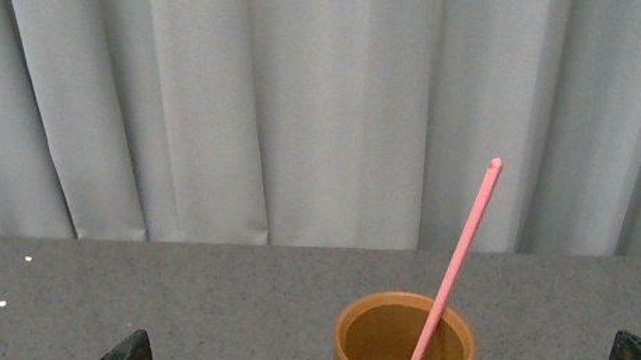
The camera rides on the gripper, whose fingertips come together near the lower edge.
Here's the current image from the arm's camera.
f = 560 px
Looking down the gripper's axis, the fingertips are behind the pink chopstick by 215 mm.
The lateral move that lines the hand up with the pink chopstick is 89 mm to the right.
